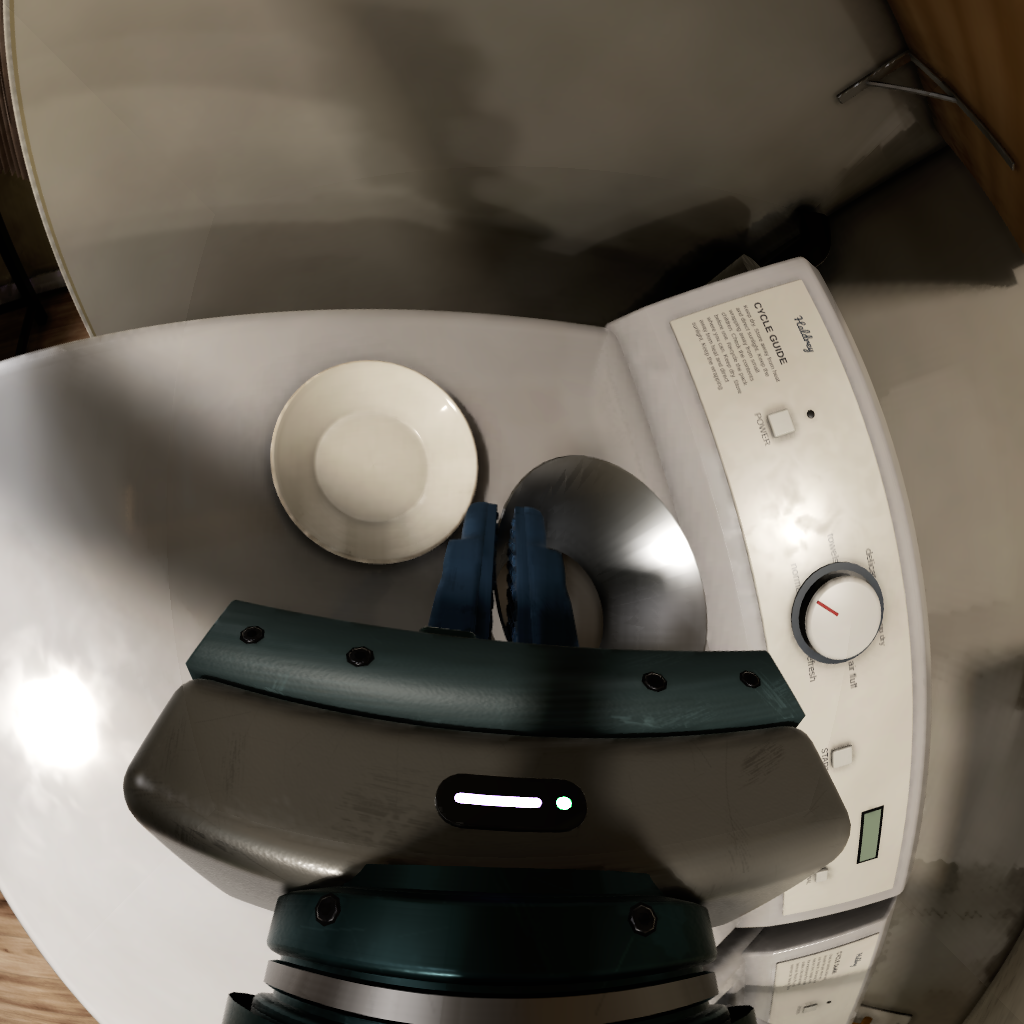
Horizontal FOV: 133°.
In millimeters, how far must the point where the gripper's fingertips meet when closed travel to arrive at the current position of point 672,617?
105

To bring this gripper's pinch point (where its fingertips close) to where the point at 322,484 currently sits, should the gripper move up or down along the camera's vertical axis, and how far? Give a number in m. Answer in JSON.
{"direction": "up", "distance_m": 0.020}

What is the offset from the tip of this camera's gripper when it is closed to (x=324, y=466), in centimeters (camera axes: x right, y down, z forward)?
(-9.3, -2.9, 4.7)

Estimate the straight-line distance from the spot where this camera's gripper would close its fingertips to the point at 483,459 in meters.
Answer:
0.11

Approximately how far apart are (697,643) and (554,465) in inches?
4.28

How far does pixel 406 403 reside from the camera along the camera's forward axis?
23.5 cm

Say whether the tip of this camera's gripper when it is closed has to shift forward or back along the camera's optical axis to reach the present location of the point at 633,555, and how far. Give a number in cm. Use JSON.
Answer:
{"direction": "forward", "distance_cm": 5.8}

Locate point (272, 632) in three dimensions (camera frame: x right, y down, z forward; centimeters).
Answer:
(-4.2, 2.1, 6.8)

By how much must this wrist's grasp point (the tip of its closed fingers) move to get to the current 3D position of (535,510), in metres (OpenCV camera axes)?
(0.012, -0.007, -0.007)

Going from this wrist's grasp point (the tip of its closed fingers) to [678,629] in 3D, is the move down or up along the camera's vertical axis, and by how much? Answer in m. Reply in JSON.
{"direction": "down", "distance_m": 0.052}

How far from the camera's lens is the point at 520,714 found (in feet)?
0.20

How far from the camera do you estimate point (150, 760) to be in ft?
0.13

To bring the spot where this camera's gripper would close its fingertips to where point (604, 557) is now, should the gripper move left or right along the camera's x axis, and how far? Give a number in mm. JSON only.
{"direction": "right", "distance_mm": 52}

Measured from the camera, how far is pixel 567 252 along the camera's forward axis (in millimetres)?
445

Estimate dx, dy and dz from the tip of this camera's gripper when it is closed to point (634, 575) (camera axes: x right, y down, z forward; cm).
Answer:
(6.7, 2.7, 5.8)

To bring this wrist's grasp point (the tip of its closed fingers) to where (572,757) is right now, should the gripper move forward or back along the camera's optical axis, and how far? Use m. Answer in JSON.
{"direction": "back", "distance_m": 0.109}

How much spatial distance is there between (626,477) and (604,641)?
0.279 ft

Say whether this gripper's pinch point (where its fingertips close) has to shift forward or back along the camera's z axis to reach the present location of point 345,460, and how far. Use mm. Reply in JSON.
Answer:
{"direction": "forward", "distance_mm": 53}

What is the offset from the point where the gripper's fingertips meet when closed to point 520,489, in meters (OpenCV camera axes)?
(0.007, -0.015, 0.004)

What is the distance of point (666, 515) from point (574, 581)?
0.191 feet
